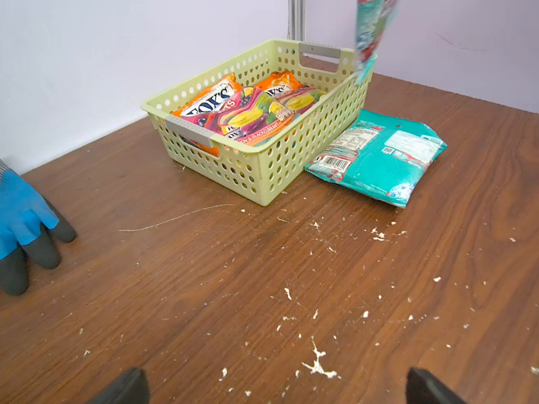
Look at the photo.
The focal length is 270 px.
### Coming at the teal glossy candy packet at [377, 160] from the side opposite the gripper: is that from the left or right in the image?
right

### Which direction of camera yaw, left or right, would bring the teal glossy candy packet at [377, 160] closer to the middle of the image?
right

